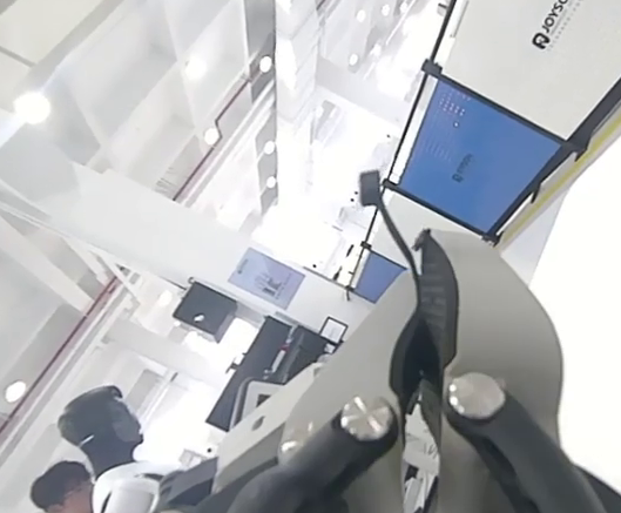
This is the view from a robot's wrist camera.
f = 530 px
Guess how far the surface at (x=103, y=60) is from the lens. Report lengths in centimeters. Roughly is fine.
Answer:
about 443 cm
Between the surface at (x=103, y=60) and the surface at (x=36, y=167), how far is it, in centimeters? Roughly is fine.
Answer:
about 106 cm
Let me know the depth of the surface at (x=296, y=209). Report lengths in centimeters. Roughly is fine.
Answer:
about 626 cm
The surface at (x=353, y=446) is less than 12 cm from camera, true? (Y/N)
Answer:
Y
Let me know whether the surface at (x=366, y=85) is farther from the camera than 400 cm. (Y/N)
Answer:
Y
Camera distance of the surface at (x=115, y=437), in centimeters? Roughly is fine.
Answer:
about 143 cm
